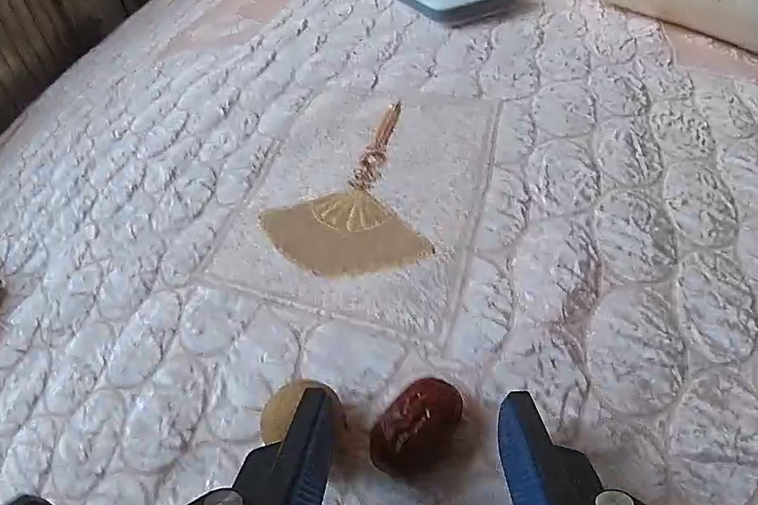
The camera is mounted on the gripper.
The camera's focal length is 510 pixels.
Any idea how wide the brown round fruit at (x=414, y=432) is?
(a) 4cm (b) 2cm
b

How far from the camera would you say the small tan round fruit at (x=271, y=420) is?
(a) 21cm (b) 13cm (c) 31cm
b

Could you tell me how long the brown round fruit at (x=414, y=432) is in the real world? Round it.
3cm

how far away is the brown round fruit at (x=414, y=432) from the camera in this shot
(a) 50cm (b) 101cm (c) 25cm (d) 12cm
d

